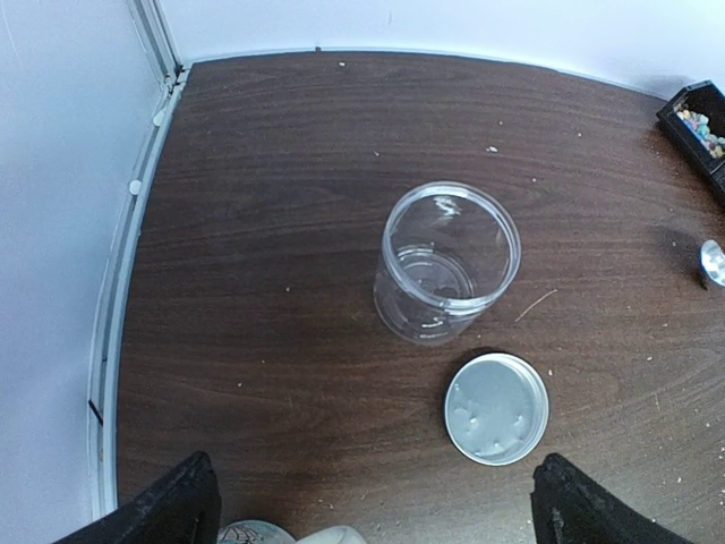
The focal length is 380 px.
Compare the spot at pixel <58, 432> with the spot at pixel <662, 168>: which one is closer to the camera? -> The spot at pixel <58, 432>
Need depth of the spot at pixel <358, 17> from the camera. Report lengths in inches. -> Roughly 16.4 inches
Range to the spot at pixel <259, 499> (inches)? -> Roughly 9.6 inches
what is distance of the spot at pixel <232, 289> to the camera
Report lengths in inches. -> Roughly 12.0 inches
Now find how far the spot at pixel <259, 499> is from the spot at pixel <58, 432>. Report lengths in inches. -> Roughly 7.8 inches
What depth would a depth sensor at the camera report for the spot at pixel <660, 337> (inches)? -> Roughly 12.3 inches
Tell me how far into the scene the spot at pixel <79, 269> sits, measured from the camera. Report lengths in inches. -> Roughly 11.9 inches
